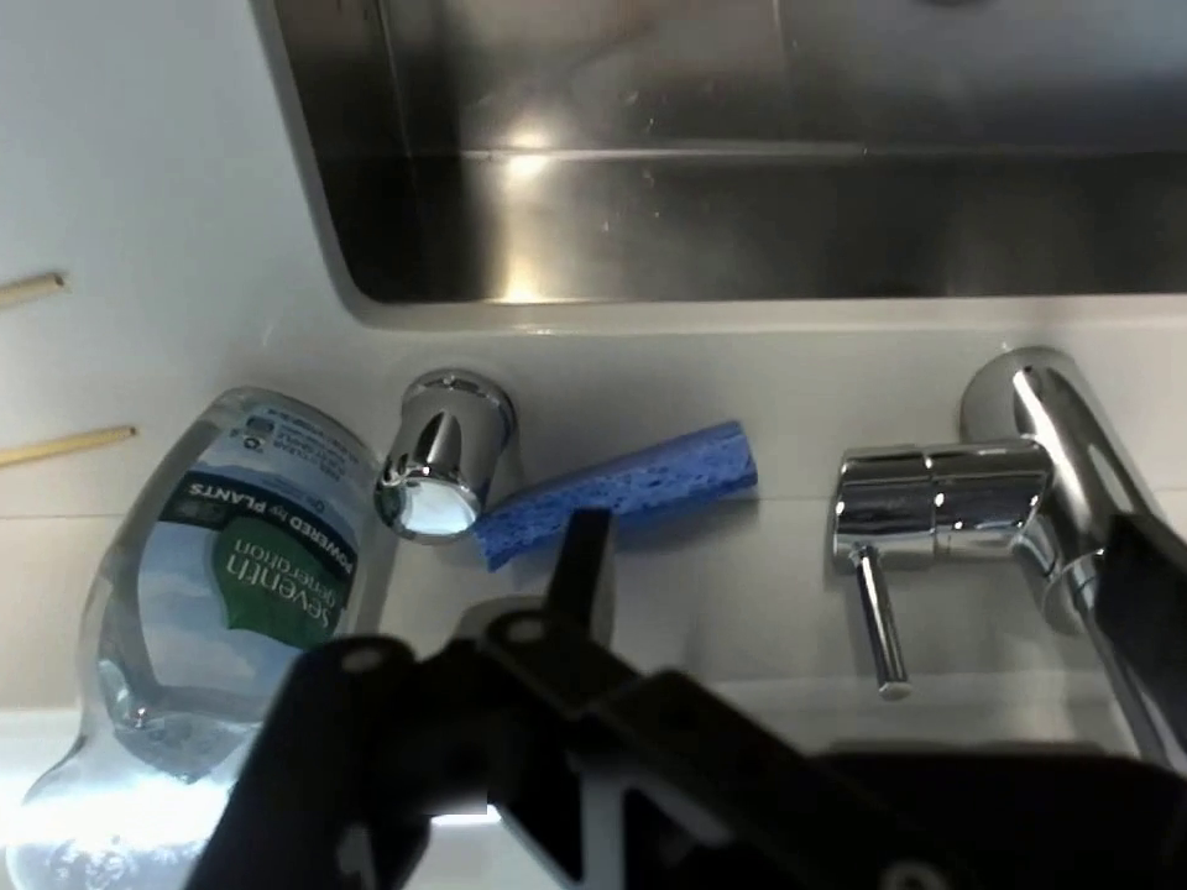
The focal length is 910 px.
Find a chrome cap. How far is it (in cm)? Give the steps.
Pixel: (446, 450)
Edges: (419, 542), (473, 374)
Apparent size = sqrt((473 - 419)^2 + (542 - 374)^2) = 176 px
Physical size: about 7.2 cm
Distance = focal length * physical size / apparent size = 910 * 7.2 / 176 = 37.2 cm
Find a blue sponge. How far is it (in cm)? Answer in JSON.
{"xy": [623, 488], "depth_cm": 34.2}
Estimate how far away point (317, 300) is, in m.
0.350
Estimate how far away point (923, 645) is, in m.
0.374
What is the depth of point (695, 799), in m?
0.081
